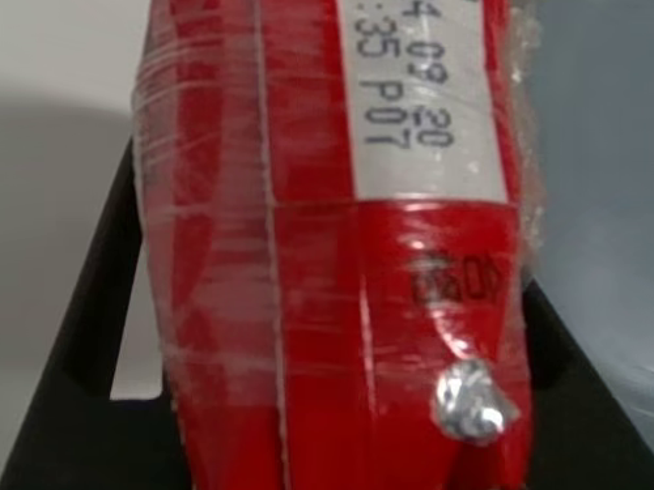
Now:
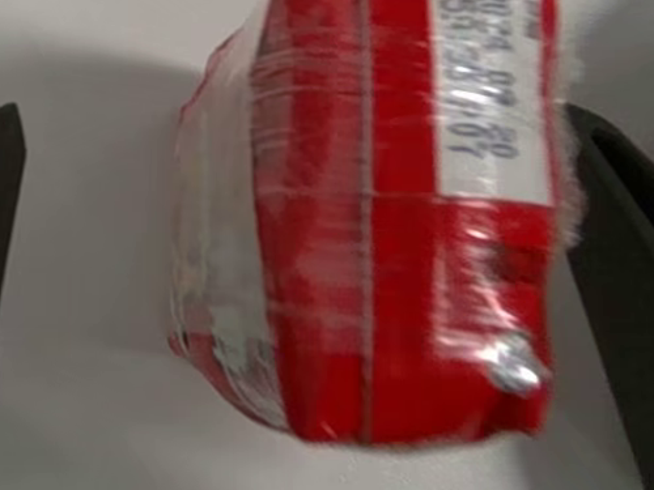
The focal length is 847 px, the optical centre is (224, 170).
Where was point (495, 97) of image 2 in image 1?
moved
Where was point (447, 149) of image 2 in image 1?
moved
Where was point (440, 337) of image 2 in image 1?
moved
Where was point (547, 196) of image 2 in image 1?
moved
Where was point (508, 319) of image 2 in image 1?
moved
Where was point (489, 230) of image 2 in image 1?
moved
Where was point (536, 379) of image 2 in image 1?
moved
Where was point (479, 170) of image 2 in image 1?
moved
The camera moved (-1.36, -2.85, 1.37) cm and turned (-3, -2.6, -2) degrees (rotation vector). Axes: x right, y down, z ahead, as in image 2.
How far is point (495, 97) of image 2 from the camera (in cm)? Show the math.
Match in image 1: it moved, so can't triangulate
Estimated depth ≈ 8.9 cm
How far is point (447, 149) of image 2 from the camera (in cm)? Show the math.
Match in image 1: it moved, so can't triangulate
Estimated depth ≈ 8.7 cm
